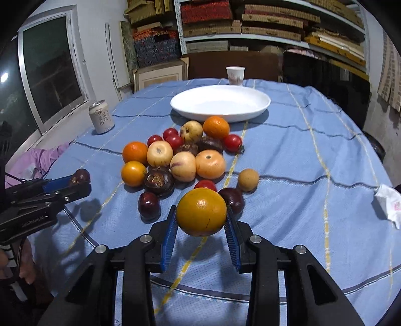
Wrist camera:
* **the small paper cup at x=234, y=72 z distance from camera (centimetres):** 48.4
* **the drink can at x=101, y=121 or the small tan fruit at x=248, y=180 nearer camera:** small tan fruit
* **gripper opening for the small tan fruit at x=248, y=180 (centimetres):** 2.7
